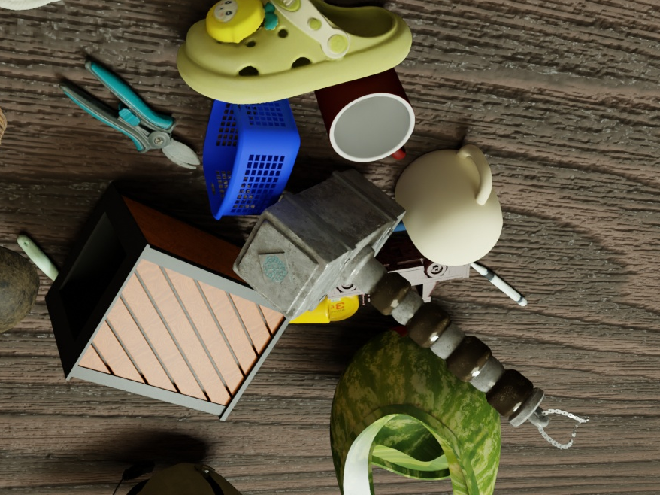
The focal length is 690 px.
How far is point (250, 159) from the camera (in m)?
0.586
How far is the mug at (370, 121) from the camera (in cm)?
61.0
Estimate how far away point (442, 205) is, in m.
0.661
